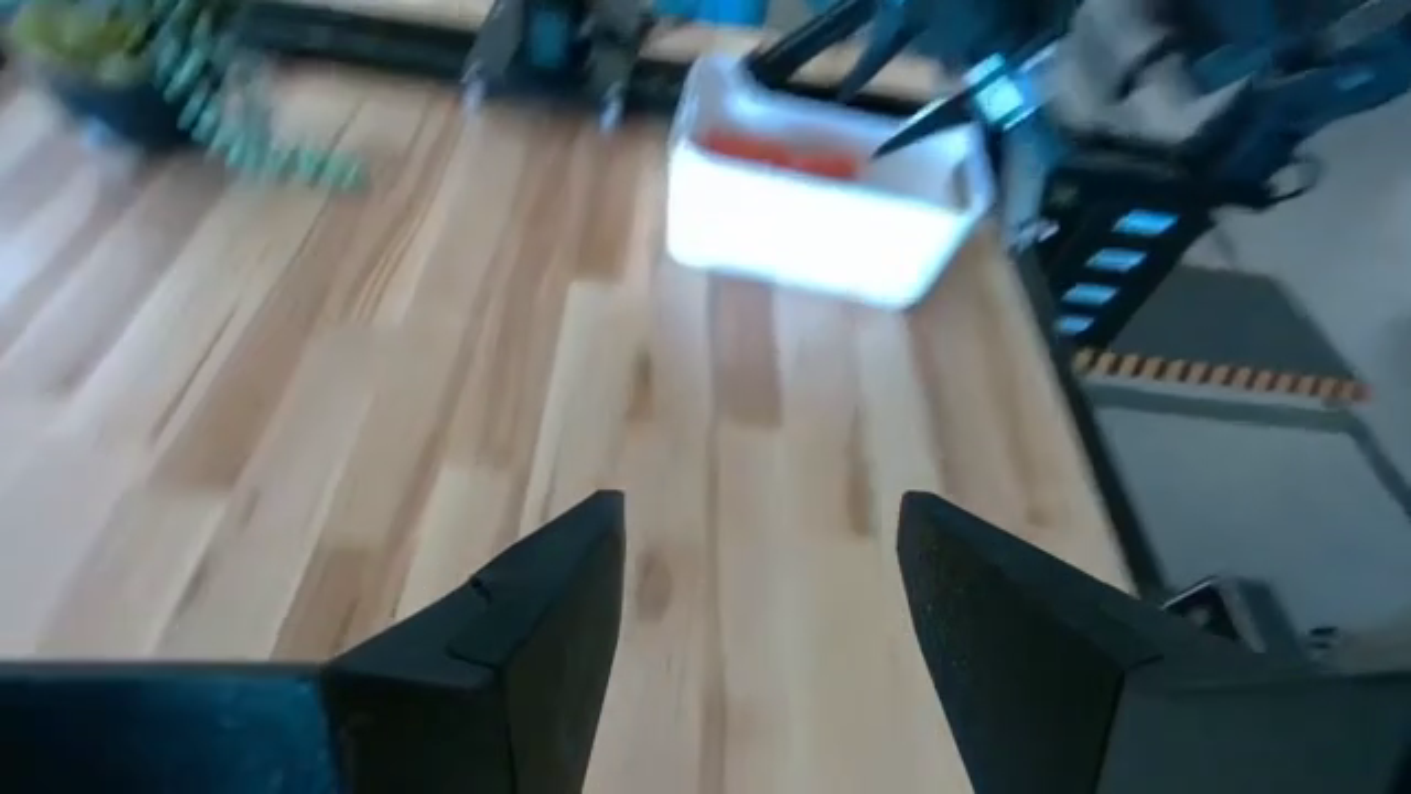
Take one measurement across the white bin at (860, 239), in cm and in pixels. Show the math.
Actual size ≈ 18.5 cm
Edge pixels: (672, 150), (968, 235)
Size in pixels = √((968 - 672)² + (235 - 150)²) = 308 px
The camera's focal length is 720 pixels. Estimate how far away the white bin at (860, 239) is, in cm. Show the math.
Distance from the camera = focal length · actual size / size in pixels = 720 · 18.5 / 308 = 43.2 cm
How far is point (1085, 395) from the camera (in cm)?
46.2
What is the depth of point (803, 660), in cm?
32.2
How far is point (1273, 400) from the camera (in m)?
1.797
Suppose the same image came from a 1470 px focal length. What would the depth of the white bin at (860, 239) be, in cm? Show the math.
Distance from the camera = focal length · actual size / size in pixels = 1470 · 18.5 / 308 = 88.3 cm
